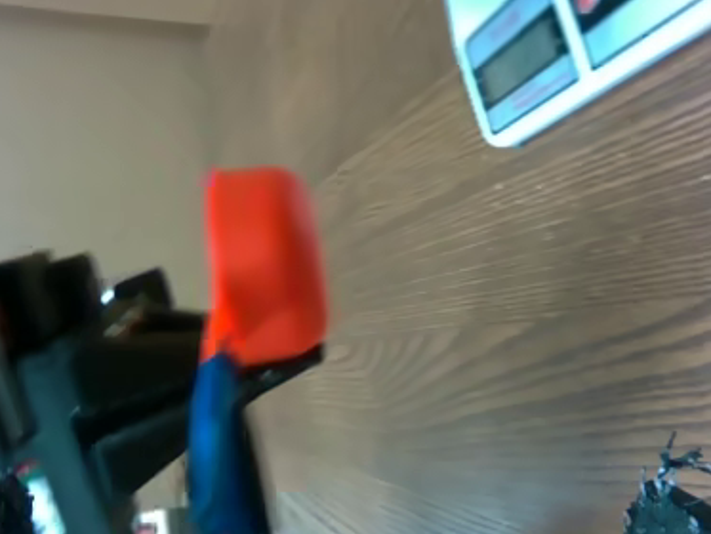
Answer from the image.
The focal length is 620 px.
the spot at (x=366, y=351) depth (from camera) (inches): 21.2
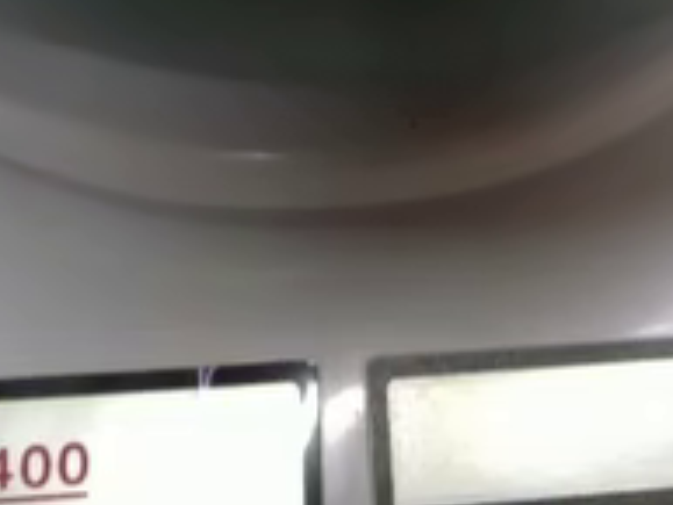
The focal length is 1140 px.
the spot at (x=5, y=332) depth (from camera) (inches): 4.8
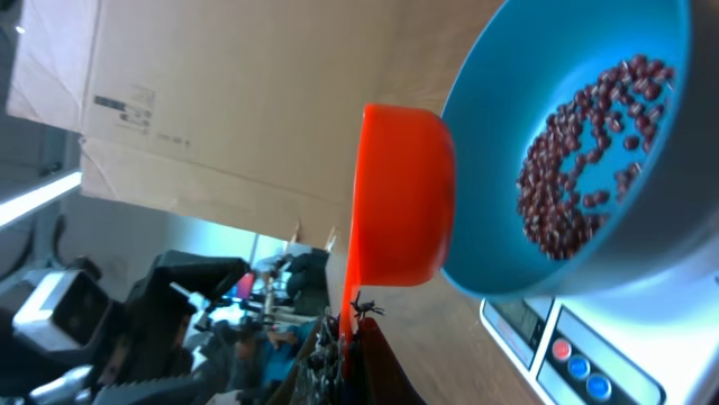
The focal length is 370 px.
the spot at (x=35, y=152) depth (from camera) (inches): 121.7
